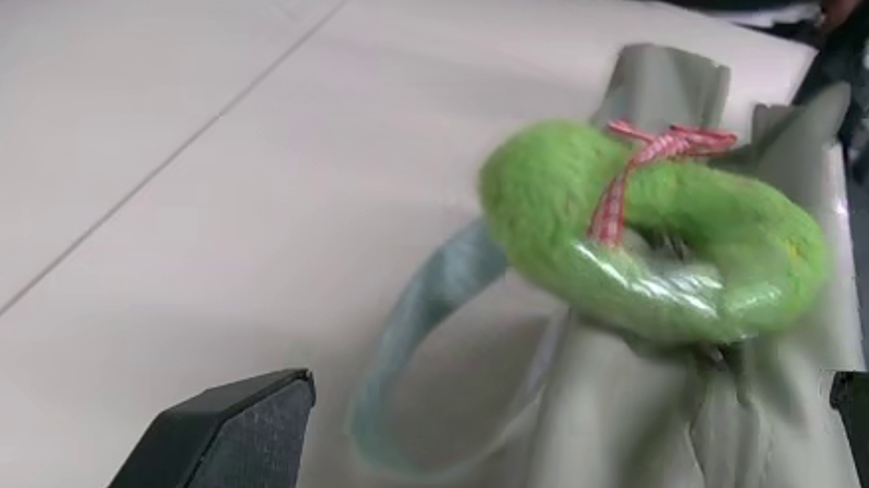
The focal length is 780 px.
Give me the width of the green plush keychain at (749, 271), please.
7.3 centimetres
